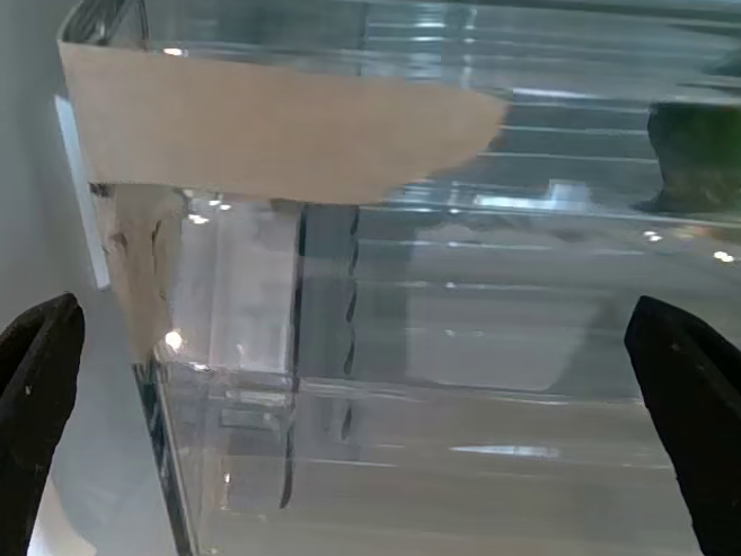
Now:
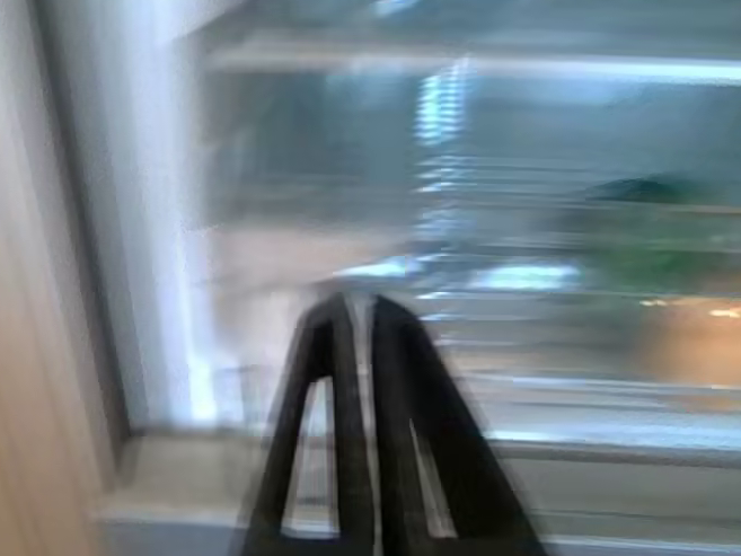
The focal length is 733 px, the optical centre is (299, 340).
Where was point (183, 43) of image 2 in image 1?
out of view
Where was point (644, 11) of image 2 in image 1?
out of view
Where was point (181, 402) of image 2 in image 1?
out of view
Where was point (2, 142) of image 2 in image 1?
out of view
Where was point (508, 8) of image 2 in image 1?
out of view
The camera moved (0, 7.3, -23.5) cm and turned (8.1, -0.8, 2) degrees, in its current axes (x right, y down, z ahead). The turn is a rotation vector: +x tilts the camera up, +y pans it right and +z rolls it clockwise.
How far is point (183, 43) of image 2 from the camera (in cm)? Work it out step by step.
Same point in image 1: out of view, so can't triangulate
Depth by eye ≈ 32.8 cm
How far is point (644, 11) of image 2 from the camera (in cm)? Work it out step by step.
Same point in image 1: out of view, so can't triangulate
Depth by eye ≈ 32.6 cm
